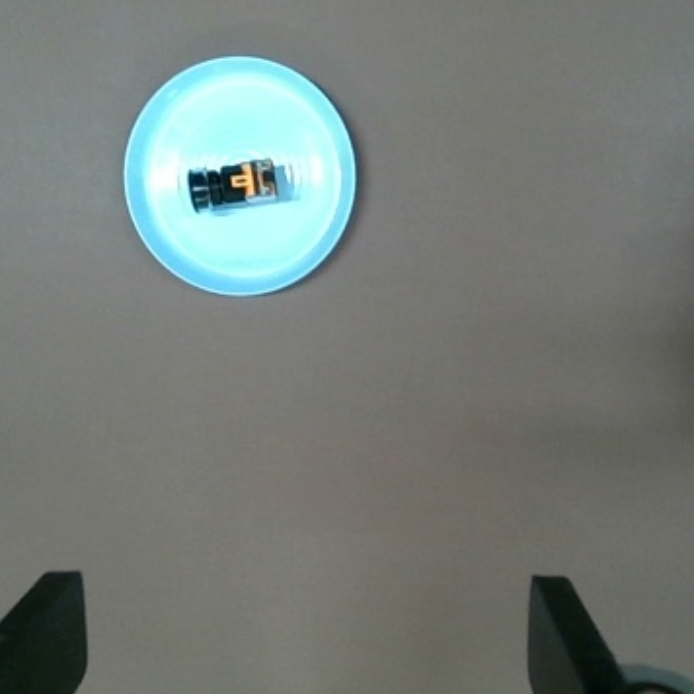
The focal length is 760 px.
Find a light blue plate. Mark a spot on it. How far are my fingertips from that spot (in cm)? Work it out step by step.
Where the fingertips would meet: pixel (307, 617), depth ≈ 16.4 cm
Light blue plate: pixel (234, 110), depth ≈ 59.3 cm
Ahead = object depth - fingertip depth = 59.3 - 16.4 = 42.9 cm
Right of the fingertips ≈ -8.4 cm
Down from the fingertips ≈ -23.7 cm
Total distance = sqrt(ahead^2 + right^2 + down^2) = sqrt(42.9^2 + (-8.4)^2 + (-23.7)^2) = 49.7 cm
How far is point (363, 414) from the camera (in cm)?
62.7
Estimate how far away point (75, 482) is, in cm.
65.5
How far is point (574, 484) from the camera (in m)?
0.622
